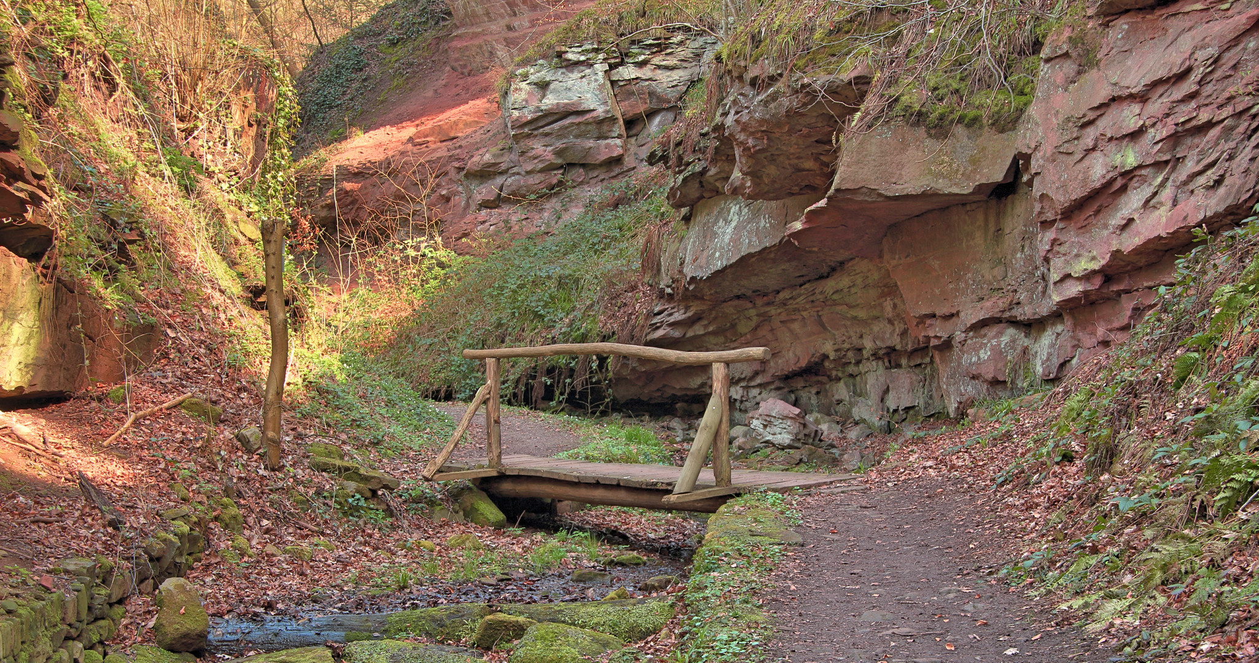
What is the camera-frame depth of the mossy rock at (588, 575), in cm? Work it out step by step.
Edge pixels: (570, 575), (611, 575)
True size parallel to the image plane ≈ 35.9 cm
Apparent size = 611 − 570 = 41 px
Focal length ≈ 820 px
Depth = focal length × true size / apparent size = 820 × 35.9 / 41 = 718.0 cm
